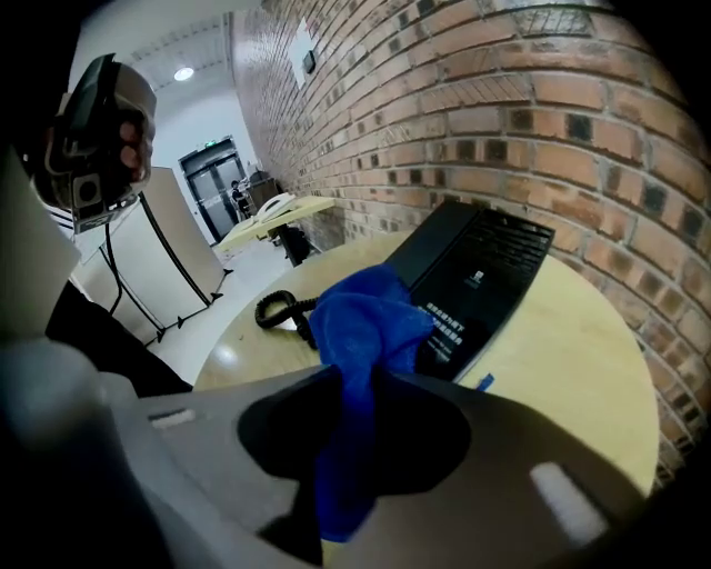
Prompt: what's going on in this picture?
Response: a gripper is holding a blue cloth over a round wooden table with a black box and a coiled black cord on it, next to a brick wall.

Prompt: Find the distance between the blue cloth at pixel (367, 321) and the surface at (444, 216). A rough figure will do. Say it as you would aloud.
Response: Fourteen centimetres.

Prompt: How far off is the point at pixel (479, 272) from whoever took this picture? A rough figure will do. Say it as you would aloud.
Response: Eleven centimetres.

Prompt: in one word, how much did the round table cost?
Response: unknown

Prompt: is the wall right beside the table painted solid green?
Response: no, it's brick

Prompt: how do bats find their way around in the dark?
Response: many bats use echolocation, making sounds and listening for the echoes.

